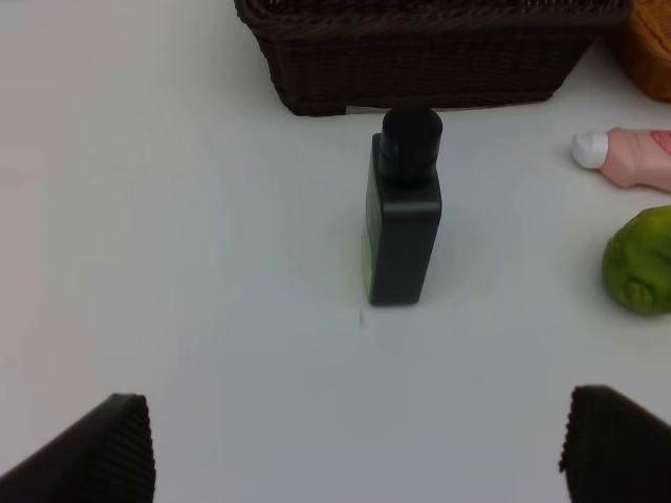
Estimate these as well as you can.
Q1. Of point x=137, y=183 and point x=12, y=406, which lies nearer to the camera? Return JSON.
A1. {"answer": "point x=12, y=406"}

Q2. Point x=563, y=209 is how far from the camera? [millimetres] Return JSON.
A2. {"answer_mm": 474}

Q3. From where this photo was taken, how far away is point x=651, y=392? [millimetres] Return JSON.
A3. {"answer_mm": 391}

